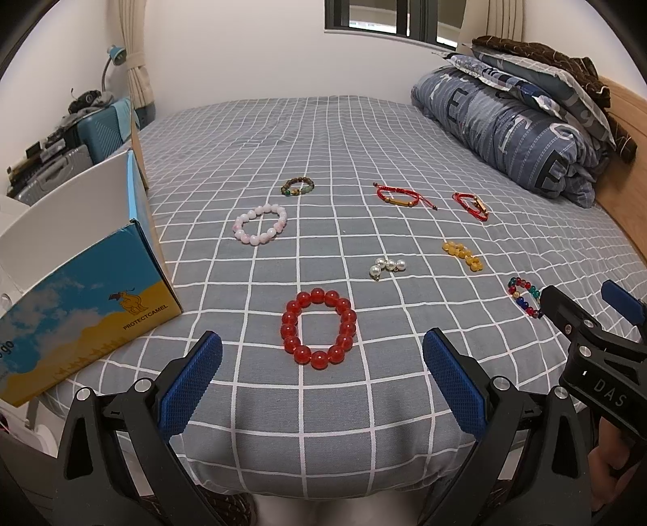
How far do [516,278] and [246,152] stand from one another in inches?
25.47

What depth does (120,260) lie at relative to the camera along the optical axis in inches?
5.68

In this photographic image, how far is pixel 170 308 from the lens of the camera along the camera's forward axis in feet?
0.683

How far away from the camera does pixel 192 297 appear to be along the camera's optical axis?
233 millimetres

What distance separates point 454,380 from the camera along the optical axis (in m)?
0.076

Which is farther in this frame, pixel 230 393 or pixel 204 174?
pixel 204 174

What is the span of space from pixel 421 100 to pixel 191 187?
1122mm

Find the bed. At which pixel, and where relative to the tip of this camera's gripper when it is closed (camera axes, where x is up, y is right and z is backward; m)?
[323, 404], offset (-0.064, 0.002, -0.027)

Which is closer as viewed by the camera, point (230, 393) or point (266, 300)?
point (230, 393)

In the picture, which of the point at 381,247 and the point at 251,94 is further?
the point at 251,94

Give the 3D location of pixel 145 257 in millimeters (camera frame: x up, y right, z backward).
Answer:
(6, -139, -161)

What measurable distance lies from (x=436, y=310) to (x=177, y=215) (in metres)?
0.378

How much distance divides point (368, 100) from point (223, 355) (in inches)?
48.87

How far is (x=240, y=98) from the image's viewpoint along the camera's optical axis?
1017mm

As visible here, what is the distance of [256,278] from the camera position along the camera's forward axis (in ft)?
0.831

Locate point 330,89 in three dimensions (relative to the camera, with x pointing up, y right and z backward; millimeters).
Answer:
(878, 42, -1012)

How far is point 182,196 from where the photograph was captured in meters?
0.390

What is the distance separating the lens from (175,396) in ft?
0.208
